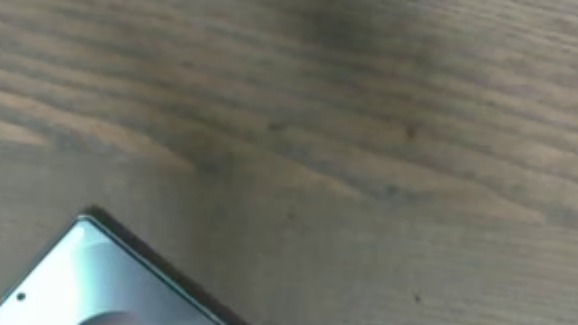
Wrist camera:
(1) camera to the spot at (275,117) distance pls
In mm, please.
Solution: I'd estimate 310 millimeters.
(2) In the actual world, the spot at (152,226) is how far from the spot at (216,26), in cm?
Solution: Just about 9.7 centimeters.
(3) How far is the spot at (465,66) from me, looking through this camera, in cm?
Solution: Maybe 32.6 centimeters.
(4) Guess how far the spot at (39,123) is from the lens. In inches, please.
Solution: The spot at (39,123) sits about 11.8 inches away.
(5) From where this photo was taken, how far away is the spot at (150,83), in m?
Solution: The depth is 0.310 meters.
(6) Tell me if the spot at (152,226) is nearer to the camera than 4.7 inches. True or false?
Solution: false
